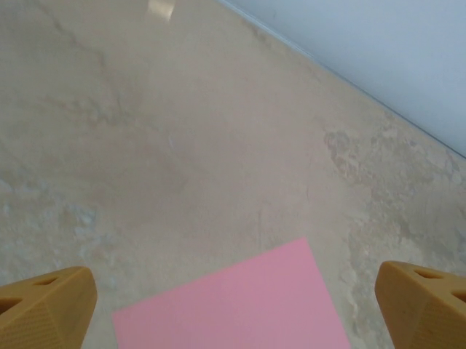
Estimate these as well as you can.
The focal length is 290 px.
the pink paper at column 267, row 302 distance (gripper tips) - 0.180 metres
